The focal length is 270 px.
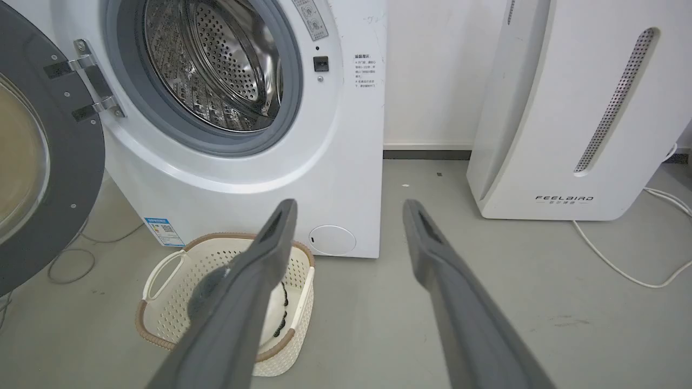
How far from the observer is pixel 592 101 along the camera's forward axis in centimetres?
51.1

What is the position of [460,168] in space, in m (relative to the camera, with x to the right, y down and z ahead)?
(0.436, -0.087, 1.002)

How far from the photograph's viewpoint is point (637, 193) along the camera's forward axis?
64.0 centimetres

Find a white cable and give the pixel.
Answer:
(617, 269)

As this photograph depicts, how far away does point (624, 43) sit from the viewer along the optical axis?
1.439 feet

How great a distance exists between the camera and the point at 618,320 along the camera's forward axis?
533 mm

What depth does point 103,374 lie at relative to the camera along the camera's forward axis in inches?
20.39

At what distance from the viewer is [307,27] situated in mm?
378

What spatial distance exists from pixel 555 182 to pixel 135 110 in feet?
3.116

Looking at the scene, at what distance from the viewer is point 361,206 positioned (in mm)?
559

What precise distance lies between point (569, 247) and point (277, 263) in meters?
0.867

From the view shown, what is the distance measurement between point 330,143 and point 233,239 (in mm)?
320

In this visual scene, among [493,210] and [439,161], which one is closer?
[493,210]

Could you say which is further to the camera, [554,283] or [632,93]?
[554,283]

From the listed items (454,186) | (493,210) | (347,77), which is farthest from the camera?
(454,186)

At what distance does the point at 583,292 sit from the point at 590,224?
0.253m

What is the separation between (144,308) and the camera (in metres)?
0.465

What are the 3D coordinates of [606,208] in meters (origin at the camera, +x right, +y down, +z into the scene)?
(0.703, 0.046, 0.688)
